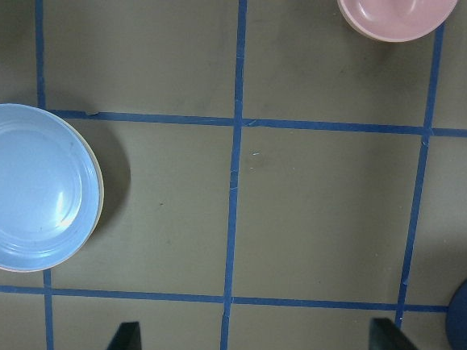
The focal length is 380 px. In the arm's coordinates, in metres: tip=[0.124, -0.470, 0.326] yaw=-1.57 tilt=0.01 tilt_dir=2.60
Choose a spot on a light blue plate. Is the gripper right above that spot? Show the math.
Light blue plate: pixel (34, 193)
Where the gripper would land: (236, 207)
Offset right in the image ≈ -0.258 m
Offset up in the image ≈ 0.025 m
Image right, in the arm's axes = (cos(yaw), sin(yaw)) = (cos(-1.57), sin(-1.57)) = (0.001, -1.000)
Image up, in the arm's axes = (-sin(yaw), cos(yaw)) = (1.000, 0.001)
Move = offset right * image right + offset up * image up = -0.258 * (0.001, -1.000) + 0.025 * (1.000, 0.001) = (0.025, 0.258) m
Goal = tip + move = (0.124, -0.470) + (0.025, 0.258) = (0.149, -0.212) m
Length of the move = sqrt(0.025^2 + 0.258^2) = 0.259 m
Lined up (within 0.02 m)? 0.259 >= 0.02, so no
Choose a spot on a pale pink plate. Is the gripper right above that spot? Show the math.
Pale pink plate: pixel (389, 20)
Where the gripper would land: (236, 207)
Offset right in the image ≈ 0.183 m
Offset up in the image ≈ 0.221 m
Image right, in the arm's axes = (cos(yaw), sin(yaw)) = (cos(-1.57), sin(-1.57)) = (0.001, -1.000)
Image up, in the arm's axes = (-sin(yaw), cos(yaw)) = (1.000, 0.001)
Move = offset right * image right + offset up * image up = 0.183 * (0.001, -1.000) + 0.221 * (1.000, 0.001) = (0.221, -0.183) m
Goal = tip + move = (0.124, -0.470) + (0.221, -0.183) = (0.345, -0.653) m
Length of the move = sqrt(0.221^2 + (-0.183)^2) = 0.287 m
Lined up (within 0.02 m)? 0.287 >= 0.02, so no
